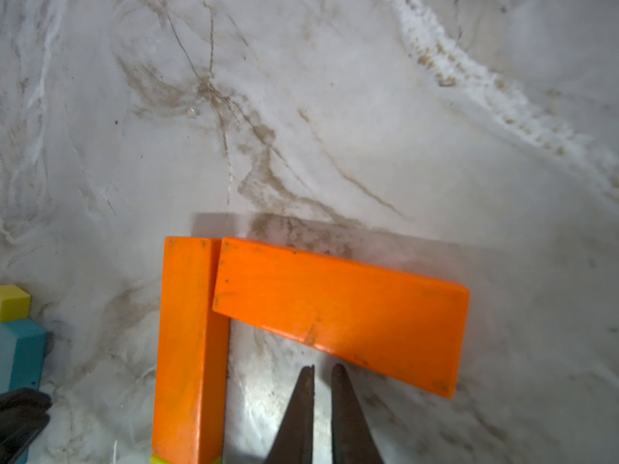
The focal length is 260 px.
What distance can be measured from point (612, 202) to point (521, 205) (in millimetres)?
21

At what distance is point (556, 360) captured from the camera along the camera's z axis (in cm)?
7.1

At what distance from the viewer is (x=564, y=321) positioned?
0.071m

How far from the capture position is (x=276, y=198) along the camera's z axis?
4.53 inches

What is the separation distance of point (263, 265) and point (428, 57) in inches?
3.58

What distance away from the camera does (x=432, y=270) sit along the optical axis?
0.086 metres

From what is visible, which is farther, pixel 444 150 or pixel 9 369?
pixel 9 369

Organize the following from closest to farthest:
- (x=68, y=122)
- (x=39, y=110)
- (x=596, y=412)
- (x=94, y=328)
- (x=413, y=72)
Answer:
(x=596, y=412) → (x=413, y=72) → (x=94, y=328) → (x=68, y=122) → (x=39, y=110)

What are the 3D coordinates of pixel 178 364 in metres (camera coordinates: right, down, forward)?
(-0.055, 0.052, 0.116)

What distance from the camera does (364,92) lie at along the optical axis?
0.327 ft

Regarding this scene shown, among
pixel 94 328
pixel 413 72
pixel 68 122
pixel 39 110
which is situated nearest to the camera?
pixel 413 72

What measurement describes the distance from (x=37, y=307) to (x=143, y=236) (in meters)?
0.122

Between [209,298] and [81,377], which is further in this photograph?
[81,377]

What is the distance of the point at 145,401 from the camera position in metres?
0.145

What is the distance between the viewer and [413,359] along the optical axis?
75 mm

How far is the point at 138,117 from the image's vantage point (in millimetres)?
160

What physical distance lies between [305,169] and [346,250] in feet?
0.118

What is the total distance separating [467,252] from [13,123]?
0.346 meters

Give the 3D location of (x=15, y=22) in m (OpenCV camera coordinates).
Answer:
(-0.255, -0.170, 0.243)

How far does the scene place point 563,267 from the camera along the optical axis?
7.1 cm

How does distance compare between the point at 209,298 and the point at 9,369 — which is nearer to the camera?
the point at 209,298

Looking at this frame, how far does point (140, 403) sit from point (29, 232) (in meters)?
0.162

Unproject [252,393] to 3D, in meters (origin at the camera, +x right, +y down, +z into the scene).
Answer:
(-0.024, 0.064, 0.115)
